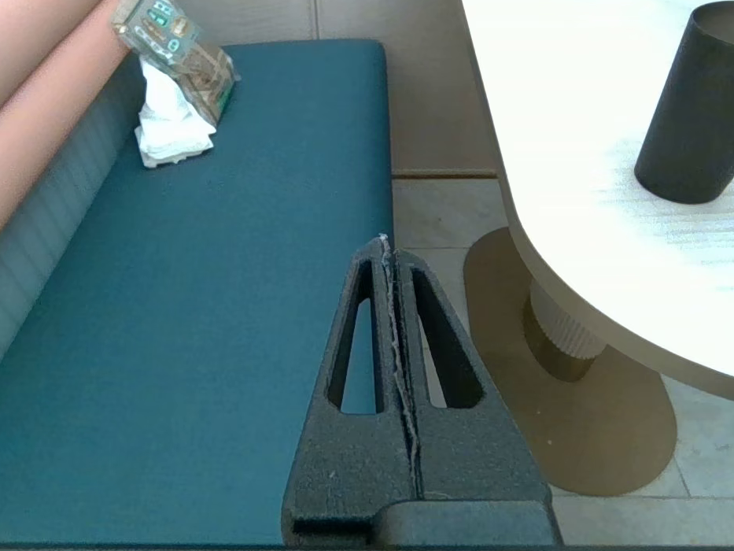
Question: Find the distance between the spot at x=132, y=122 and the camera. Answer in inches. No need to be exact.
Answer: 40 in.

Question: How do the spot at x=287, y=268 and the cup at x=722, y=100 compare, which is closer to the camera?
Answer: The cup at x=722, y=100.

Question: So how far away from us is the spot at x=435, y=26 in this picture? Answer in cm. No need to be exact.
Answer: 134 cm.

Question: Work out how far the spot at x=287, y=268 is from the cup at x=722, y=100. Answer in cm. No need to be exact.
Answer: 55 cm.

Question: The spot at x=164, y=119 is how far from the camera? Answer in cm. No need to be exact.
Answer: 92 cm.

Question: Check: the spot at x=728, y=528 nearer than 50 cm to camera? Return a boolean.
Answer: False

